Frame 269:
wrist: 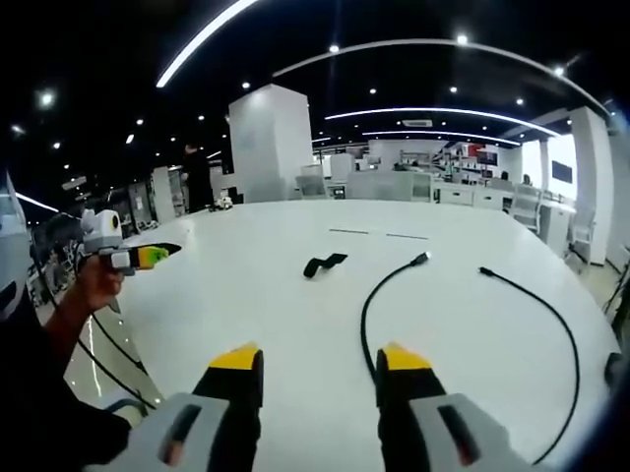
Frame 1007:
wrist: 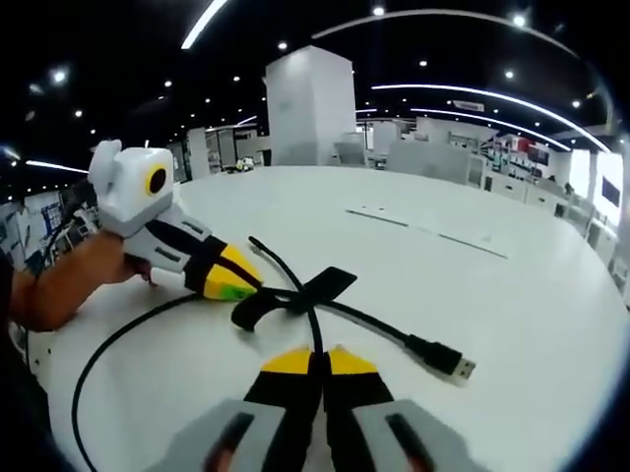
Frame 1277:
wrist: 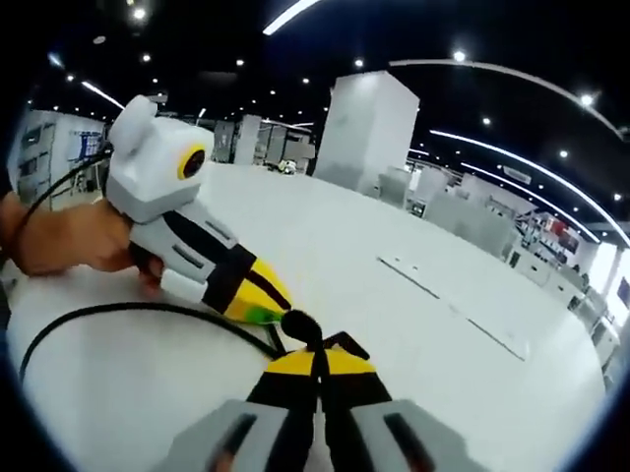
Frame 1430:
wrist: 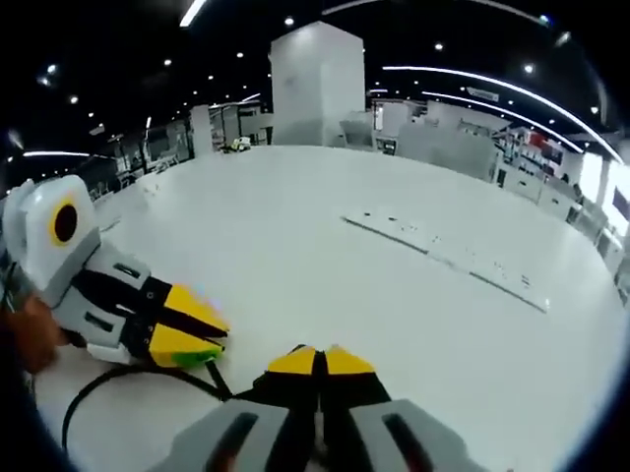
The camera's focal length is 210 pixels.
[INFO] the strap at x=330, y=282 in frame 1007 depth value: 0.20m
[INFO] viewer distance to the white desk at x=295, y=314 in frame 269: 0.27m
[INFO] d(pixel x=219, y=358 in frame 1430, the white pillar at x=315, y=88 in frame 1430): 2.87m
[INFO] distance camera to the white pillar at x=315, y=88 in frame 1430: 2.04m
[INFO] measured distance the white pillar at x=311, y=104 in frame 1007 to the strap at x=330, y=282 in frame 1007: 2.88m
